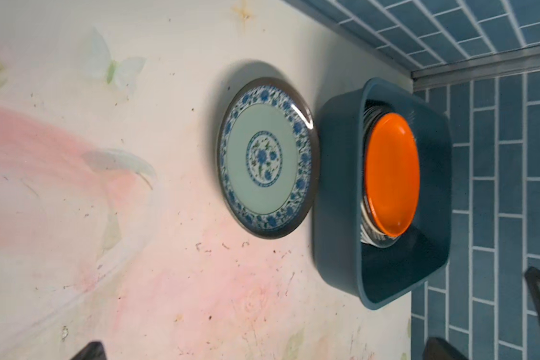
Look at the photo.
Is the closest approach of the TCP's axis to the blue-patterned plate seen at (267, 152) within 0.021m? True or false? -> False.
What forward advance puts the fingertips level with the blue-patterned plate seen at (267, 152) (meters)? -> 0.244m.
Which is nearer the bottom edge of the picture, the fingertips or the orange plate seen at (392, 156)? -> The fingertips.
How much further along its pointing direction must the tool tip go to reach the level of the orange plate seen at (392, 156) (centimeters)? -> 33.2cm.
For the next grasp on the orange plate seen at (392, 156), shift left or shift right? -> Right.
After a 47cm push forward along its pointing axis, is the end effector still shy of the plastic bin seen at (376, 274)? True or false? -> False.
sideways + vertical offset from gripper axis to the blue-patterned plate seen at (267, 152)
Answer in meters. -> Right 0.008m, down 0.049m.
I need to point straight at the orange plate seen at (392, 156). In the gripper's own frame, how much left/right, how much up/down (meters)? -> Right 0.180m, down 0.095m.
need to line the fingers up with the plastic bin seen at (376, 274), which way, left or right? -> Right.
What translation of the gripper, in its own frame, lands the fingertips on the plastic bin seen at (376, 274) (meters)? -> Right 0.169m, down 0.251m, forward 0.290m.
